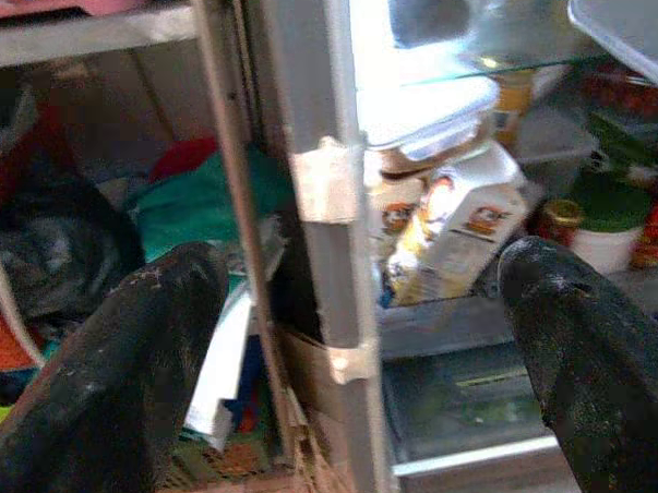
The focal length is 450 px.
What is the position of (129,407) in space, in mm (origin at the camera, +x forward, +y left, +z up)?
(60, 27, -22)

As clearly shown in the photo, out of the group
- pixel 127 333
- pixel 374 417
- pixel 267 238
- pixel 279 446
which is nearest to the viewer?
pixel 127 333

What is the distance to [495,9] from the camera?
0.446m

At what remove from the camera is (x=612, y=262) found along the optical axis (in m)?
0.491

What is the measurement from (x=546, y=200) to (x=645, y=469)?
18.43 inches

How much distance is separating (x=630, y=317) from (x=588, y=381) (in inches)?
0.45

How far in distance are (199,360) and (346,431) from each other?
0.327 m

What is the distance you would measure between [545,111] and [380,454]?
16.55 inches

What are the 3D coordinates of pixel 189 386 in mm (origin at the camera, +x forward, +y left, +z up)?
(82, 26, -26)

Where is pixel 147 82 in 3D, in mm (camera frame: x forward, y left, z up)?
(736, 303, 274)

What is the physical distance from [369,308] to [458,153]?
0.206 metres

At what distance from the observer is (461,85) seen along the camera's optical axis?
39.1cm

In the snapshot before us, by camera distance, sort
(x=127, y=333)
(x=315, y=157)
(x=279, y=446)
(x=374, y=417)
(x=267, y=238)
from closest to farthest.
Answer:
(x=127, y=333), (x=315, y=157), (x=374, y=417), (x=267, y=238), (x=279, y=446)

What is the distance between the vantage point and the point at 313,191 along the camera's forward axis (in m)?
0.223

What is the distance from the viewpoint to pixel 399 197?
1.634 ft

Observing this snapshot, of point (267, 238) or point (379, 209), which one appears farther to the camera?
point (267, 238)

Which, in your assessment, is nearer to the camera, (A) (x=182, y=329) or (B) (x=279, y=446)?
(A) (x=182, y=329)

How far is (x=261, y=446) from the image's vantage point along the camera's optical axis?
72.6cm

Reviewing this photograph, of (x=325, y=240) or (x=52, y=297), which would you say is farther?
(x=52, y=297)

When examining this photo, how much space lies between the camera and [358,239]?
0.248 m

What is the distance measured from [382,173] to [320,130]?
22.9cm

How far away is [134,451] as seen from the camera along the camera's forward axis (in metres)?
0.063

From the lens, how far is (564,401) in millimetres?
75
